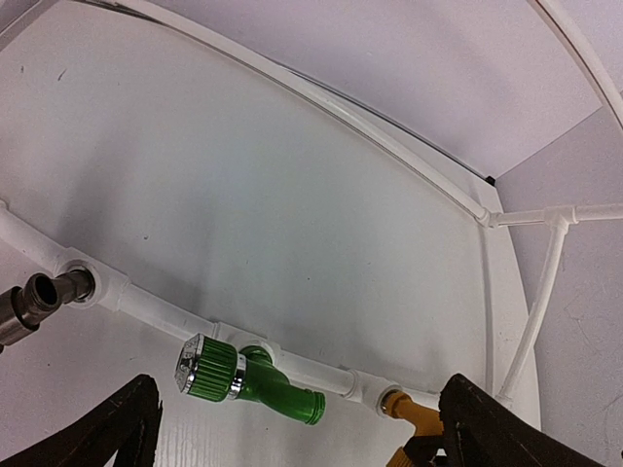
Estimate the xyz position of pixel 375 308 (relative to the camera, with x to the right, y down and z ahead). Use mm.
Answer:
(91, 103, 406)

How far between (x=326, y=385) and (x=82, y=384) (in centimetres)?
23.0

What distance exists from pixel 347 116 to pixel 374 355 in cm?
38.4

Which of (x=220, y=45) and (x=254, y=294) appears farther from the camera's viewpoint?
(x=220, y=45)

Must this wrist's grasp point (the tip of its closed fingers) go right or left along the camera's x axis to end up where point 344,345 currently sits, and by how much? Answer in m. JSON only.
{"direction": "right", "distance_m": 0.046}

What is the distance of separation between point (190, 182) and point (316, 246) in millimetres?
168

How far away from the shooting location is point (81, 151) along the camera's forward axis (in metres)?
0.30

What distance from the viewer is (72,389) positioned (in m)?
0.21

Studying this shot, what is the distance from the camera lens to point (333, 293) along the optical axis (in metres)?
0.39

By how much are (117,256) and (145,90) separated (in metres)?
0.23

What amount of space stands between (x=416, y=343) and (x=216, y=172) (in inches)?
13.42

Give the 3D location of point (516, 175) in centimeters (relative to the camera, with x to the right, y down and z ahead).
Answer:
(58.1, -14.2, 77.0)

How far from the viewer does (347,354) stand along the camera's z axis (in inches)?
14.03

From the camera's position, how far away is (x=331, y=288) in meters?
0.39

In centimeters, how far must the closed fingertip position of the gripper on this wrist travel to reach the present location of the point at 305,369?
22.2

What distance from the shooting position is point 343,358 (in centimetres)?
35.2

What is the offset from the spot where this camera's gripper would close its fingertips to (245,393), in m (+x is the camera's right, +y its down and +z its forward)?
(-0.034, 0.045, 0.081)

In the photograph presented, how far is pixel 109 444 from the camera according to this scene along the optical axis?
0.06 meters

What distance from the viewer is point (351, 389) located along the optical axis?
0.31 m

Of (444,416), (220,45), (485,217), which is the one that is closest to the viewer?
(444,416)

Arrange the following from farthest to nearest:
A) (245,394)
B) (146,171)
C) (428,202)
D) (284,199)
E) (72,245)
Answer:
(428,202), (284,199), (146,171), (72,245), (245,394)

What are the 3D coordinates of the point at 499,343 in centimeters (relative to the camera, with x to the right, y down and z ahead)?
(36.4, 21.6, 51.5)

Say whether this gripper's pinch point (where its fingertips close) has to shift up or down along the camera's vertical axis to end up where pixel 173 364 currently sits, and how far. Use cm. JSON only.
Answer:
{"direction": "down", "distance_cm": 7.1}

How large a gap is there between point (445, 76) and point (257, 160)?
16.80 inches

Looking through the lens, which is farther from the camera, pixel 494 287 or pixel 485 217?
pixel 485 217

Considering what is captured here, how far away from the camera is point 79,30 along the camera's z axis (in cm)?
36.3

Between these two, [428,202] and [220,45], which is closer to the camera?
[220,45]
